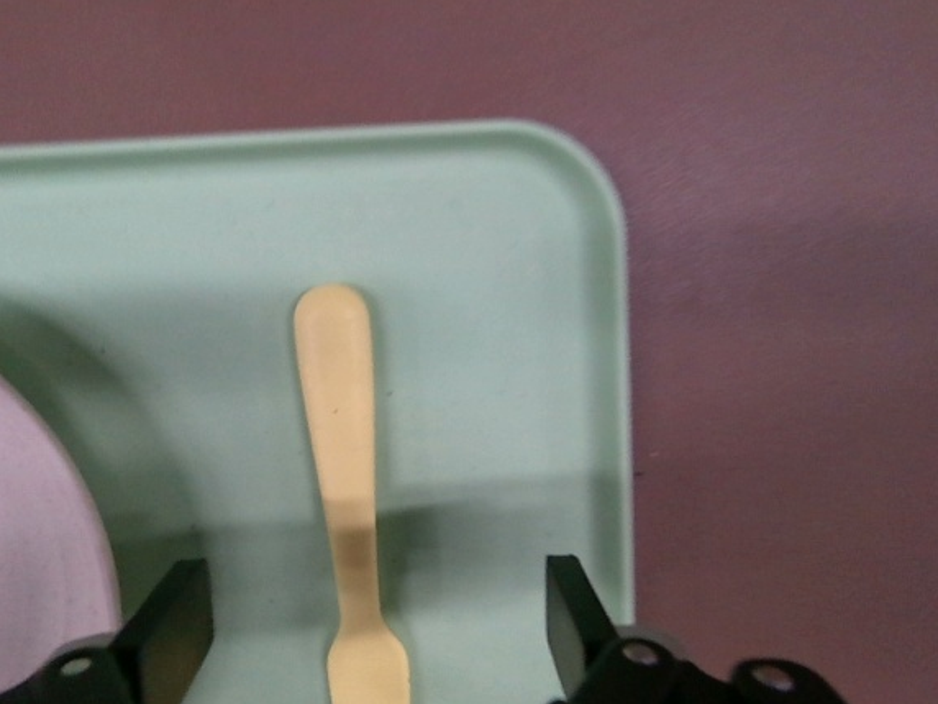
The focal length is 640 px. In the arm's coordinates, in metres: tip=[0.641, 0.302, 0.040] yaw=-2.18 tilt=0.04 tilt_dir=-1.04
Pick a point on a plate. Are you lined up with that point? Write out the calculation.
Plate: pixel (2, 568)
Spot straight below the gripper: (383, 525)
Gap right in the picture ~ -0.116 m
Gap up in the picture ~ -0.010 m
Picture right, in the arm's axes = (cos(yaw), sin(yaw)) = (cos(-2.18), sin(-2.18)) = (-0.572, -0.820)
Picture up, in the arm's axes = (-sin(yaw), cos(yaw)) = (0.820, -0.572)
Move = gap right * picture right + gap up * picture up = -0.116 * (-0.572, -0.820) + (-0.010) * (0.820, -0.572) = (0.058, 0.101) m
Goal = tip + move = (0.641, 0.302) + (0.058, 0.101) = (0.699, 0.403) m
Length of the move = sqrt(0.058**2 + 0.101**2) = 0.116 m
Lined up (within 0.02 m)? 0.116 >= 0.02, so no
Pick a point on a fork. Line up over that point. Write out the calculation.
Fork: pixel (368, 663)
Spot straight below the gripper: (383, 525)
Gap right in the picture ~ -0.005 m
Gap up in the picture ~ -0.041 m
Picture right, in the arm's axes = (cos(yaw), sin(yaw)) = (cos(-2.18), sin(-2.18)) = (-0.572, -0.820)
Picture up, in the arm's axes = (-sin(yaw), cos(yaw)) = (0.820, -0.572)
Move = gap right * picture right + gap up * picture up = -0.005 * (-0.572, -0.820) + (-0.041) * (0.820, -0.572) = (-0.031, 0.028) m
Goal = tip + move = (0.641, 0.302) + (-0.031, 0.028) = (0.610, 0.330) m
Length of the move = sqrt((-0.031)**2 + 0.028**2) = 0.042 m
Lined up before the move (within 0.02 m)? 0.042 >= 0.02, so no
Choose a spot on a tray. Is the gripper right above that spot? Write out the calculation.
Tray: pixel (127, 278)
Spot straight below the gripper: (383, 525)
Gap right in the picture ~ -0.074 m
Gap up in the picture ~ 0.078 m
Picture right, in the arm's axes = (cos(yaw), sin(yaw)) = (cos(-2.18), sin(-2.18)) = (-0.572, -0.820)
Picture up, in the arm's axes = (-sin(yaw), cos(yaw)) = (0.820, -0.572)
Move = gap right * picture right + gap up * picture up = -0.074 * (-0.572, -0.820) + 0.078 * (0.820, -0.572) = (0.106, 0.016) m
Goal = tip + move = (0.641, 0.302) + (0.106, 0.016) = (0.747, 0.318) m
Length of the move = sqrt(0.106**2 + 0.016**2) = 0.107 m
Lined up (within 0.02 m)? 0.107 >= 0.02, so no
